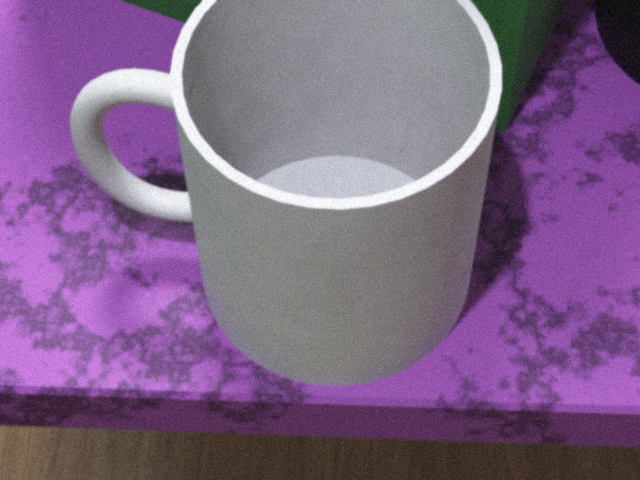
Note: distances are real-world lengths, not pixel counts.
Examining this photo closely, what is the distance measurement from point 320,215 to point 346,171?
0.415ft

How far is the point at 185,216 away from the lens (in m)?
0.44

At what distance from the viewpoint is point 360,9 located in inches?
16.34

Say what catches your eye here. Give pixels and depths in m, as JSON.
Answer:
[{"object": "mug", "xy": [328, 138], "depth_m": 0.473}]

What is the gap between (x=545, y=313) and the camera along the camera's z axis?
1.486 ft

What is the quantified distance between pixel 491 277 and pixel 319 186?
0.07 m

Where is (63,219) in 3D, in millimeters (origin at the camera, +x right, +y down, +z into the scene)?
(-89, -7, 474)

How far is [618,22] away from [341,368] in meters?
0.17

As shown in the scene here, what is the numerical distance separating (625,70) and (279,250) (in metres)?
0.19

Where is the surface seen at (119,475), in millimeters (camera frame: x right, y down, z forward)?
(-175, 206, 1199)

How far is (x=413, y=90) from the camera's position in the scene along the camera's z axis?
1.433ft

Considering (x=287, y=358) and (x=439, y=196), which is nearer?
(x=439, y=196)

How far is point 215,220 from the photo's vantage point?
38.4 centimetres

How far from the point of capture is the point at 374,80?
44.3 centimetres

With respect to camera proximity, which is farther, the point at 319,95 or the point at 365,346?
the point at 319,95

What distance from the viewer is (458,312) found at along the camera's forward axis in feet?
1.47

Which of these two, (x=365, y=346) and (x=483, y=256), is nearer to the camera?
(x=365, y=346)

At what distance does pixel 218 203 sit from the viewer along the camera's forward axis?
37.3cm
